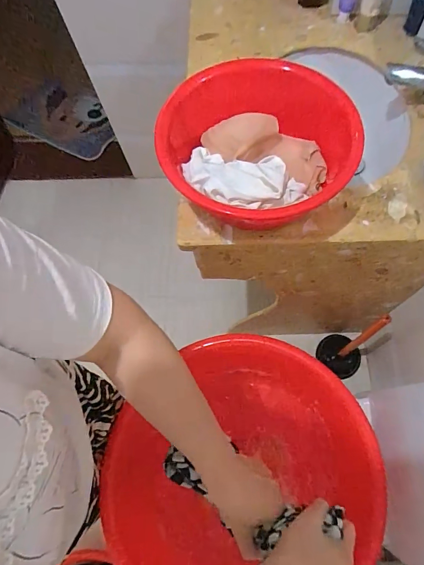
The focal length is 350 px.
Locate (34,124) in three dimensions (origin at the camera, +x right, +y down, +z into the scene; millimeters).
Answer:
(-865, -781, 1814)

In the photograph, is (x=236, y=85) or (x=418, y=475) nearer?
(x=236, y=85)

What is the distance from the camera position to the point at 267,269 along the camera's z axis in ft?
2.482

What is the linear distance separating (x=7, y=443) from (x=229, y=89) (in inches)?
23.44

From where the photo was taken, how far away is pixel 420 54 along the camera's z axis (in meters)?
0.720

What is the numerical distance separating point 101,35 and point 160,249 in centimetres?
79.0

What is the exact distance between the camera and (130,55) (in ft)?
3.762

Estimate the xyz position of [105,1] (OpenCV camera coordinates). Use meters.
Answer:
(-0.299, -0.806, 1.029)

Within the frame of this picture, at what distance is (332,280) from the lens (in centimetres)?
82.4

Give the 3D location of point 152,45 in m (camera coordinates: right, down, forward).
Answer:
(-0.176, -0.722, 1.079)

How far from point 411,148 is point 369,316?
627mm

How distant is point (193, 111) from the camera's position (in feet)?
2.073

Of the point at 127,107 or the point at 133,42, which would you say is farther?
the point at 127,107

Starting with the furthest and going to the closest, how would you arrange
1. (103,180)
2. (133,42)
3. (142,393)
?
(103,180) > (133,42) > (142,393)

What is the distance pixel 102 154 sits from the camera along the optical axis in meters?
1.795

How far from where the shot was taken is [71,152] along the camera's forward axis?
182.7 centimetres

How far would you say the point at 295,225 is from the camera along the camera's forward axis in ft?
1.955

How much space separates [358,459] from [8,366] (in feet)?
2.223

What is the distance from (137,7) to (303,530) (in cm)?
124.0

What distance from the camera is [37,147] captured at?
1.847 m

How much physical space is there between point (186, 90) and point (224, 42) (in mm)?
309

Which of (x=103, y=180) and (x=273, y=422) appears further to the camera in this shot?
(x=103, y=180)

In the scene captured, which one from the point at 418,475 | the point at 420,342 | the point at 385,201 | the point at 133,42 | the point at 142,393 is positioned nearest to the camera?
the point at 142,393
